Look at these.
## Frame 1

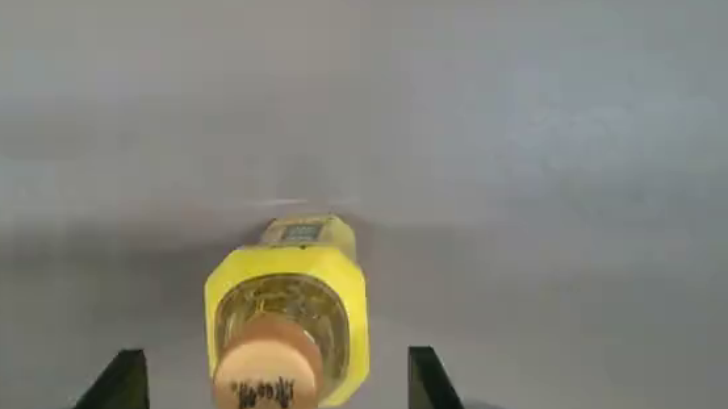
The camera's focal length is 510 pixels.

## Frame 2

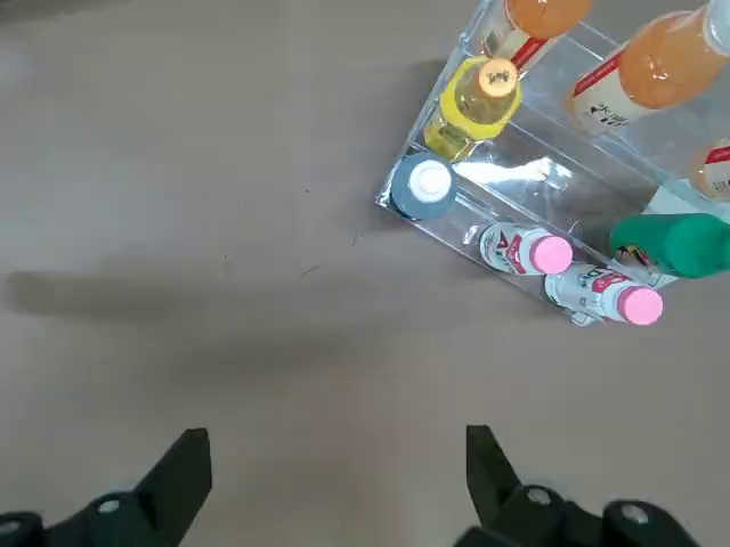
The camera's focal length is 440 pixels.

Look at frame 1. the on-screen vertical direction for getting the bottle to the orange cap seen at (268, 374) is down
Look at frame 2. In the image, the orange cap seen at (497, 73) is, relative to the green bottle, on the left.
